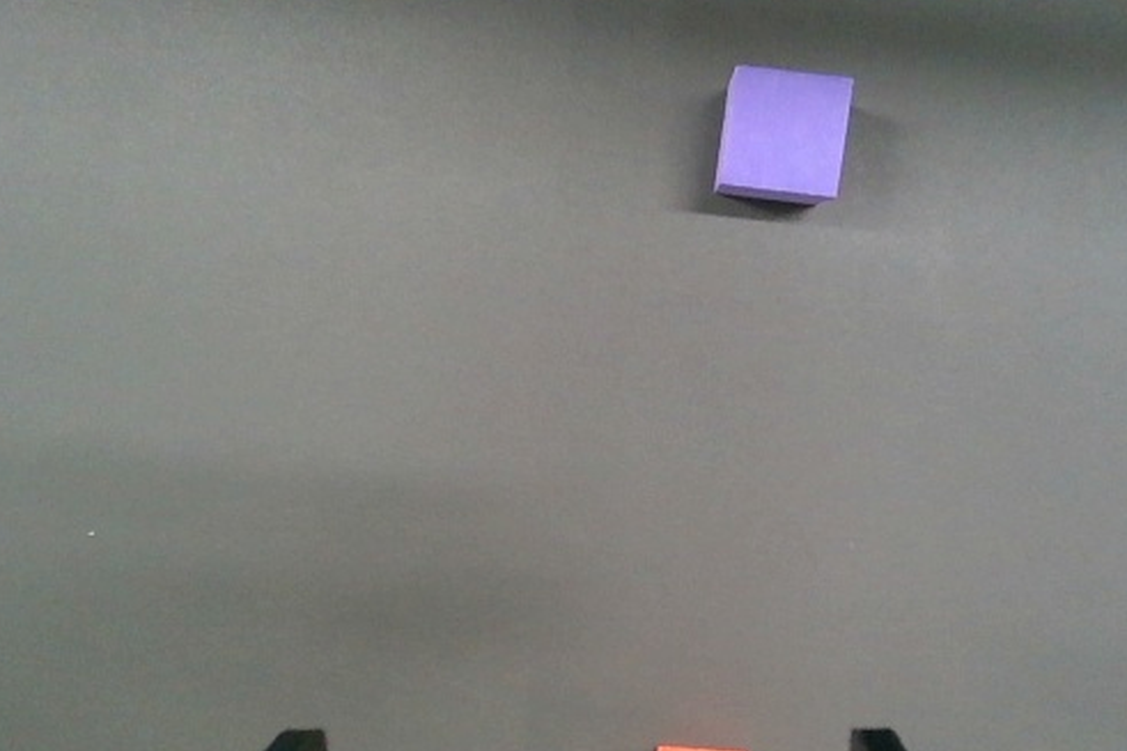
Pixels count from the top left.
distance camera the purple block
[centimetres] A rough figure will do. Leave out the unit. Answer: 46
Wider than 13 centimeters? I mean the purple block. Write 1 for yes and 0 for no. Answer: 0
